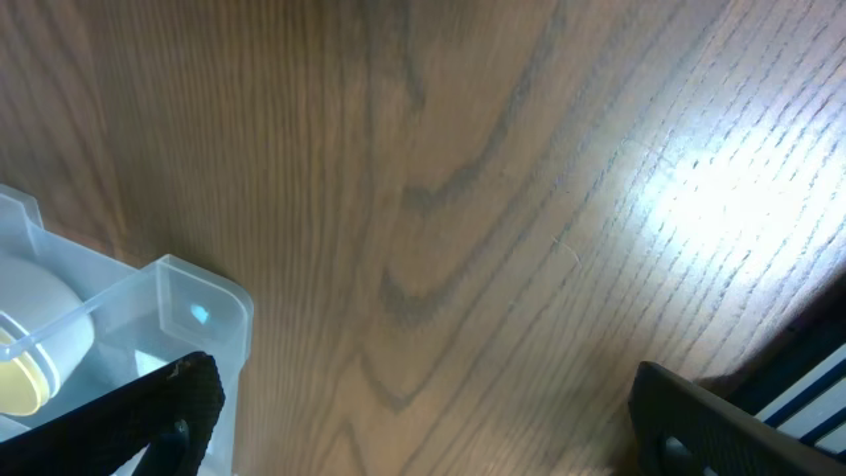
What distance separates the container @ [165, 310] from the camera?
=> 12.4 inches
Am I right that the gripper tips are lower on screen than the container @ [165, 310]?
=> yes
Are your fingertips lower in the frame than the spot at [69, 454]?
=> no
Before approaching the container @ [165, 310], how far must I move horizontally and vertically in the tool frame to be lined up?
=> left by 7.4 inches / down by 4.3 inches
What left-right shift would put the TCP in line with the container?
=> left by 7.4 inches
